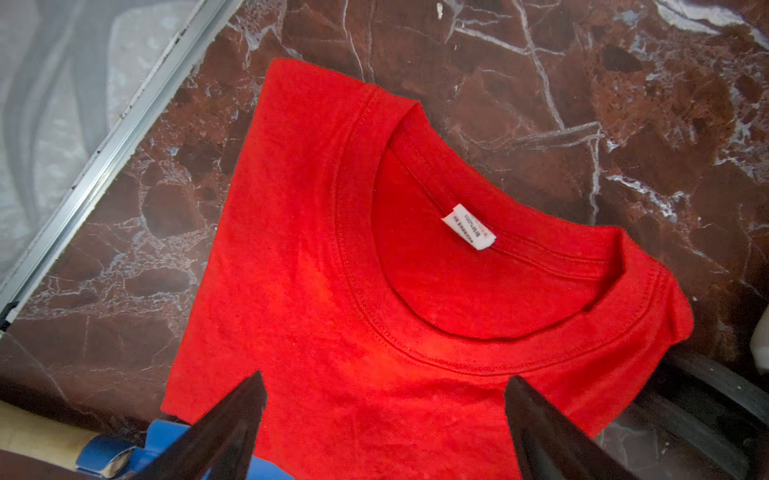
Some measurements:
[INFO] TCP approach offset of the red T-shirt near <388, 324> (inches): 2.3
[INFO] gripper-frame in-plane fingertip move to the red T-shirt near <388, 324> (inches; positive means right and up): [0.2, -1.0]
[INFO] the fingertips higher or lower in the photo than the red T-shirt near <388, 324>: lower
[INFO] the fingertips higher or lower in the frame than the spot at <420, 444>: higher
